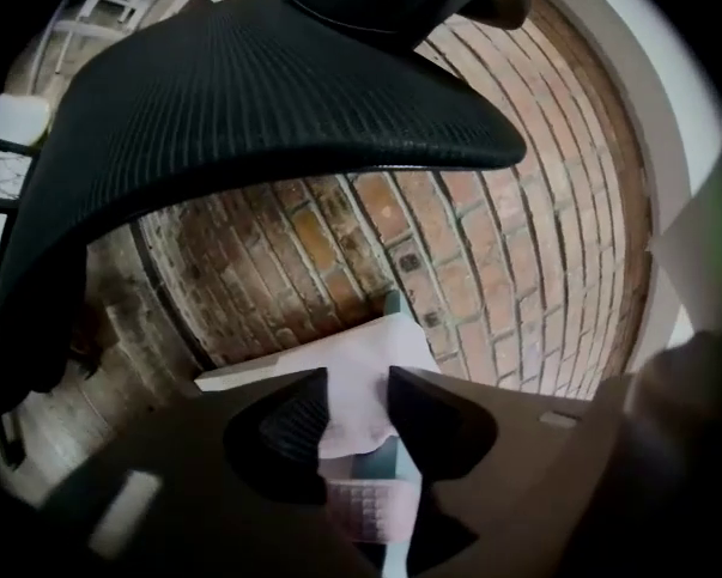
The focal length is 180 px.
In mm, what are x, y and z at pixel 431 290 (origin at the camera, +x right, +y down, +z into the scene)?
(113, 2, 279)

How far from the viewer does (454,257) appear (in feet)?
0.84

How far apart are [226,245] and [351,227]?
25.4 cm

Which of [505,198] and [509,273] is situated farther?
[509,273]

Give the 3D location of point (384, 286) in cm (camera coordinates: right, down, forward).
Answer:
(3.8, -0.4, 28.8)

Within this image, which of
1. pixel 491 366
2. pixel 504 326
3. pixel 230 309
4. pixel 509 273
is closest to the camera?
pixel 509 273

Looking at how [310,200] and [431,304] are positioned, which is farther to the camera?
[431,304]

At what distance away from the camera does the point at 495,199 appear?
0.21 m

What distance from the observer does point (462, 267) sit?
258mm

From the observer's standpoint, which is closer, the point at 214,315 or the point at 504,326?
the point at 504,326

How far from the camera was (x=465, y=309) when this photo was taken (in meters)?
0.28

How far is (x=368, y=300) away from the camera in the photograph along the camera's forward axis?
30.1 cm

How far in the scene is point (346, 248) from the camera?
27.4 cm

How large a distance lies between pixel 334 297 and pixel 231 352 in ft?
1.17

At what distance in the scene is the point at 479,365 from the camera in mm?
320

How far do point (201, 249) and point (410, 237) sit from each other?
0.43m

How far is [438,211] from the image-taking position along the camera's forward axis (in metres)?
0.23

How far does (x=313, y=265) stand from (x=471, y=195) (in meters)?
0.27

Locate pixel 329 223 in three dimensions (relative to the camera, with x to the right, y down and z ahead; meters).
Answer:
(-0.047, -0.101, 0.263)

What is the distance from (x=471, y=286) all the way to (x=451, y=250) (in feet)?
0.23

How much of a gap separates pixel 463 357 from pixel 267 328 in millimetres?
404

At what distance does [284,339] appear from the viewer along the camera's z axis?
35.9 centimetres

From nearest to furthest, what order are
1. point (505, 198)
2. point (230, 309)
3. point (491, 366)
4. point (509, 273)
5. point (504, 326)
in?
point (505, 198) < point (509, 273) < point (504, 326) < point (491, 366) < point (230, 309)
